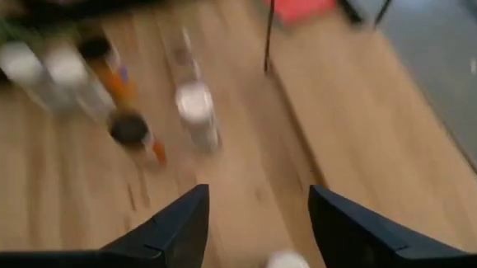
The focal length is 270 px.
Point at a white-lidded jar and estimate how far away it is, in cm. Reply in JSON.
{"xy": [17, 60], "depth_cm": 35.4}
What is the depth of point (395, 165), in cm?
36.0
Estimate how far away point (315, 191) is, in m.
0.098
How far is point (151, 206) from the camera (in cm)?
38.7
